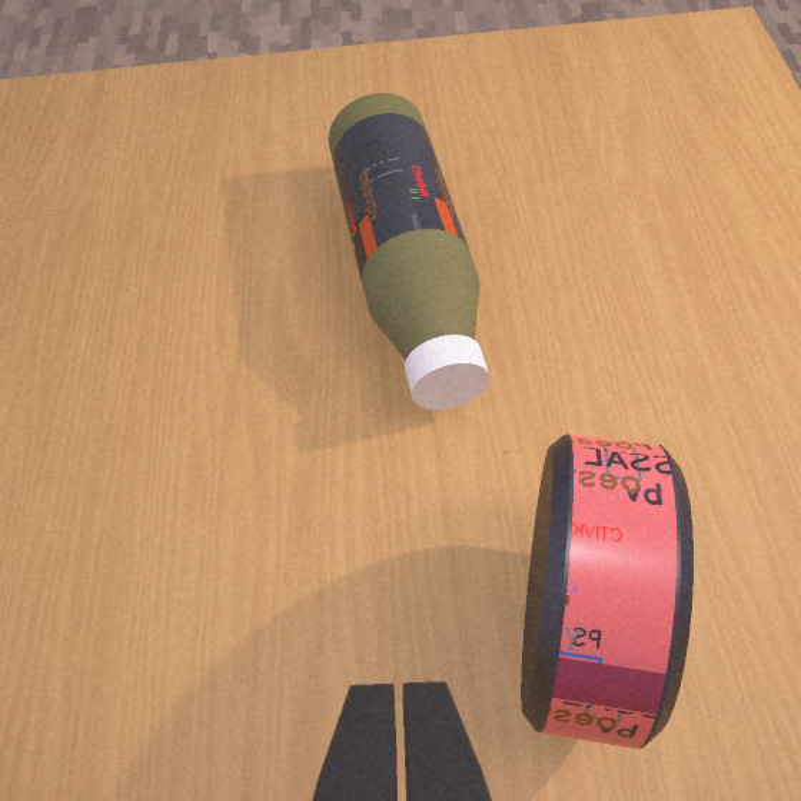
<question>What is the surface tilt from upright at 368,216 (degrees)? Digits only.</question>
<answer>48</answer>
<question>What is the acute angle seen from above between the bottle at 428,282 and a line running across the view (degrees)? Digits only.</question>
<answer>78</answer>
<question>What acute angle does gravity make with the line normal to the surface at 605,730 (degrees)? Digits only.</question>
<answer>78</answer>
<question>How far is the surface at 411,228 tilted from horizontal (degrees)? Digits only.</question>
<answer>2</answer>
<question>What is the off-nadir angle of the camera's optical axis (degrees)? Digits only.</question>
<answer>32</answer>
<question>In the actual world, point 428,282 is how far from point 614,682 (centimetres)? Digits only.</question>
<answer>15.9</answer>
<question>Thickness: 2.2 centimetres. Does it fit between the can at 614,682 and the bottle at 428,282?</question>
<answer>yep</answer>
